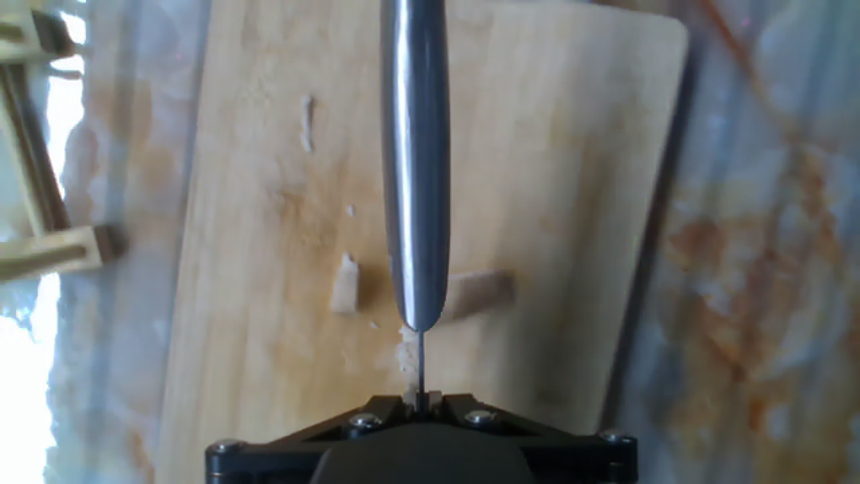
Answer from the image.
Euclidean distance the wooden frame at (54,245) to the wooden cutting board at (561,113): 11 inches
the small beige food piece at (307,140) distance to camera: 12 inches
